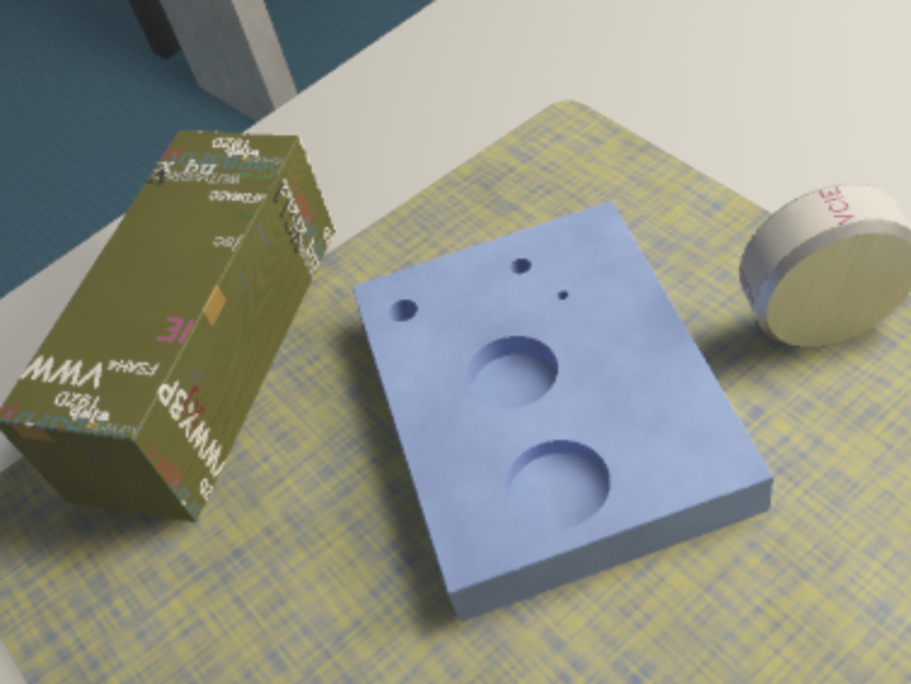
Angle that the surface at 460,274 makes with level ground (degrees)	0
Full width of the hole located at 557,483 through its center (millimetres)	49
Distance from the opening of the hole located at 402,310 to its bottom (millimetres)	13
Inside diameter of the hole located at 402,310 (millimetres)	16
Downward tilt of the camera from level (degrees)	48
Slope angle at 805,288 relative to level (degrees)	90
